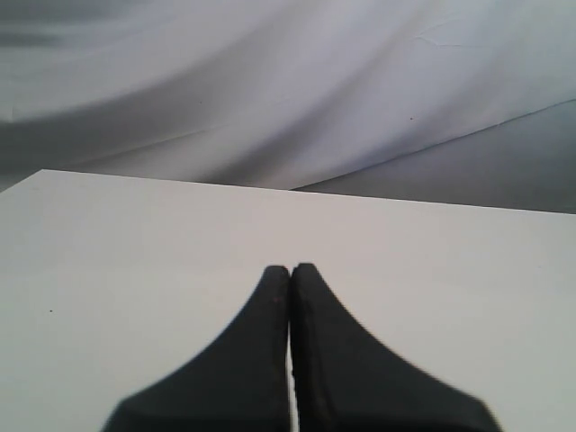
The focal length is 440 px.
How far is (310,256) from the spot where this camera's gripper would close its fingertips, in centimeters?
41.8

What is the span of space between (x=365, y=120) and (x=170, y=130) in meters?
0.41

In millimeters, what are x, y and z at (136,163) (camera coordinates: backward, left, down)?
(-984, 332, -72)

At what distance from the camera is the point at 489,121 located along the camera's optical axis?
859mm

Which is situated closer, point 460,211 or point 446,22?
point 460,211

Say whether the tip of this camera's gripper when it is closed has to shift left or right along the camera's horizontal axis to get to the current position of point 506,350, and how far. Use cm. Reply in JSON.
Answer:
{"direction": "right", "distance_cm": 19.5}

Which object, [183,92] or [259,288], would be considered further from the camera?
[183,92]

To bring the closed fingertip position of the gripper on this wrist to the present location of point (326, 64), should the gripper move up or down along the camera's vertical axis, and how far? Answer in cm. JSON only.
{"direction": "up", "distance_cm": 28.3}

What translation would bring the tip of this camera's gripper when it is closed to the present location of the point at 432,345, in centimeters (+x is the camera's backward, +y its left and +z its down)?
(-28.5, -13.1, 10.3)

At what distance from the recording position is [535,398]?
0.35m

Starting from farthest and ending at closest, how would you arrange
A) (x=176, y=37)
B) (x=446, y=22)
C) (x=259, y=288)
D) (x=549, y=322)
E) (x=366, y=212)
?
(x=176, y=37)
(x=446, y=22)
(x=366, y=212)
(x=549, y=322)
(x=259, y=288)

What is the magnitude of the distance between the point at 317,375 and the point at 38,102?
3.451ft

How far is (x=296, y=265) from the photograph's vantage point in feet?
1.70

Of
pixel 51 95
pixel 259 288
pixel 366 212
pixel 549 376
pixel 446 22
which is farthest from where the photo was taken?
pixel 51 95

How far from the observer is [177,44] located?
2.850 feet

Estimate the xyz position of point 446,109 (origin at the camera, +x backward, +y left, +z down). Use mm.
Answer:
(-856, -308, -166)

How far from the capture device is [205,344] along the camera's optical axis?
1.302 ft

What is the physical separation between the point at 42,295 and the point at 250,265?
0.703ft

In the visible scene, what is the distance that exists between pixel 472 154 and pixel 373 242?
0.44 metres

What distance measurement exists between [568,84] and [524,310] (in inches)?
21.68

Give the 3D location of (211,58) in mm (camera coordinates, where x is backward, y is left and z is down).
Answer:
(-867, 147, -267)

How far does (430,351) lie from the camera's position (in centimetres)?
39.6

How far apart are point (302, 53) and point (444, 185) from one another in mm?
398

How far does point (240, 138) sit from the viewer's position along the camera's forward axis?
92.4 centimetres

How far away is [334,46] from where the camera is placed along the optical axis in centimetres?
83.2

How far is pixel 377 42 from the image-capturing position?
82.2cm

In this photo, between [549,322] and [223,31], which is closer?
[549,322]
